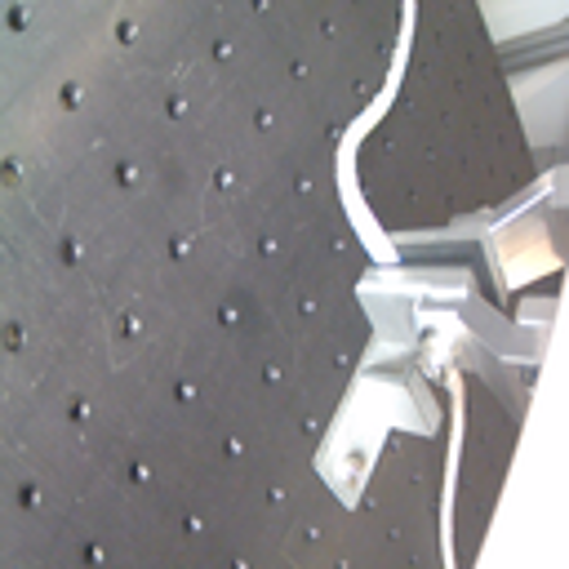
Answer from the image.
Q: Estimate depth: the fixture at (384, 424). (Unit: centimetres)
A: 20.7 cm
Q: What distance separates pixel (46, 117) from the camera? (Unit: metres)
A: 0.124 m
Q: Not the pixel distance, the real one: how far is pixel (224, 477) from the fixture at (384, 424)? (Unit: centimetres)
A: 8.1 cm
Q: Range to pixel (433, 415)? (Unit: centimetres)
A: 18.9 cm
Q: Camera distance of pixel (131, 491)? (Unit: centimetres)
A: 14.0 cm
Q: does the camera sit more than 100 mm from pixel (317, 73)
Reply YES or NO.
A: YES
